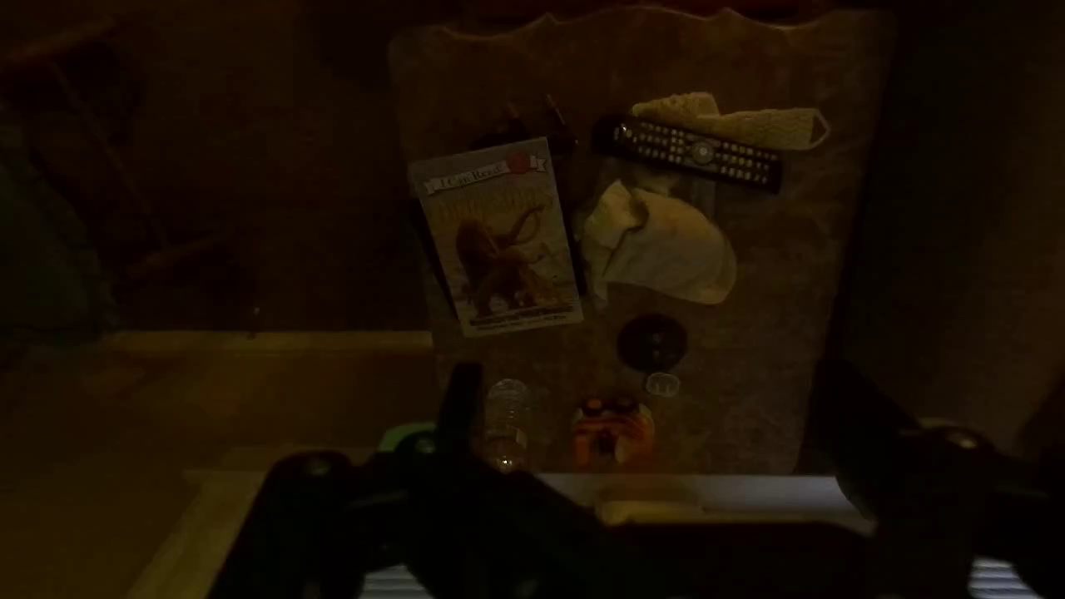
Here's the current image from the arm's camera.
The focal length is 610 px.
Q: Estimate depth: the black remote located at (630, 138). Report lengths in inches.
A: 25.4
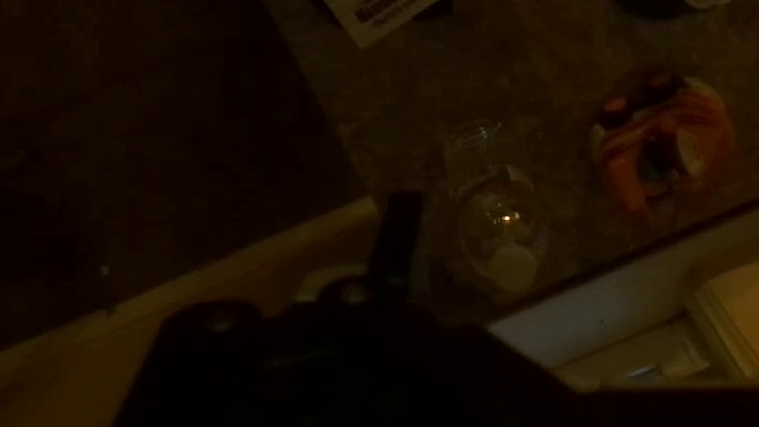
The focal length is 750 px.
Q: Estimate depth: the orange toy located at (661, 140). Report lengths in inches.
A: 23.6
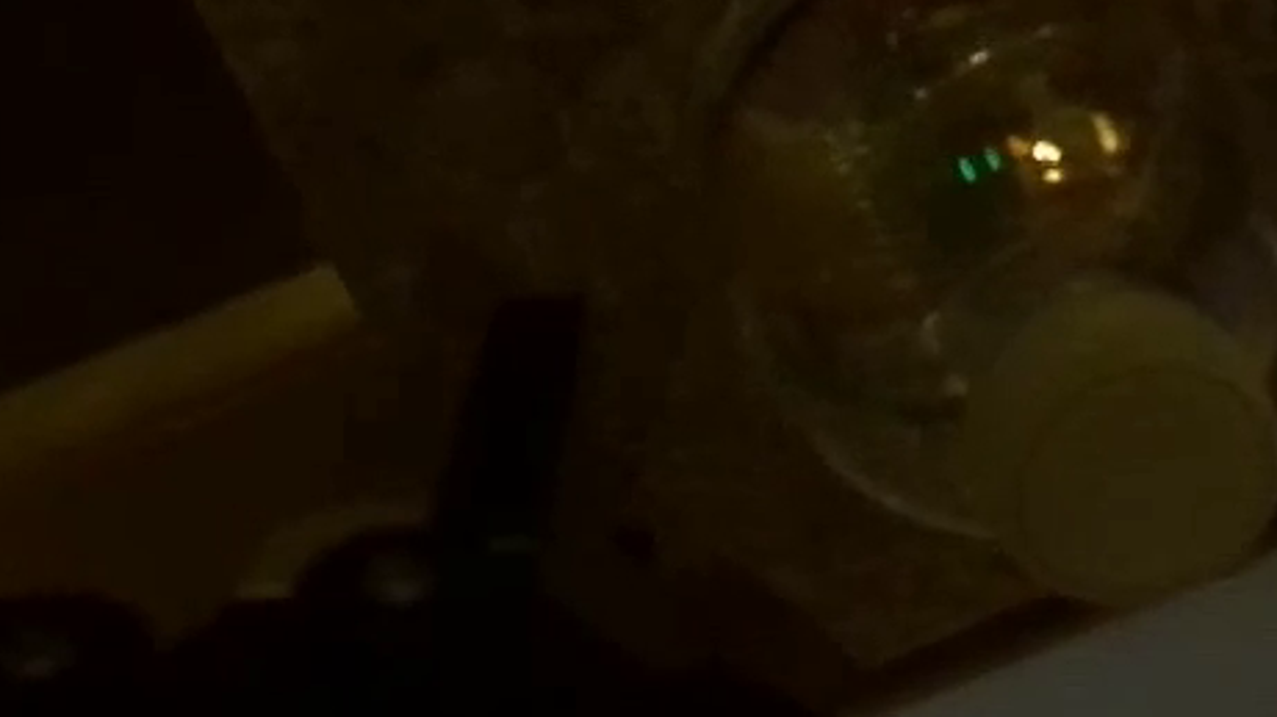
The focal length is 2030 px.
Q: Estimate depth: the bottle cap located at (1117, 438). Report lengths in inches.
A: 7.0
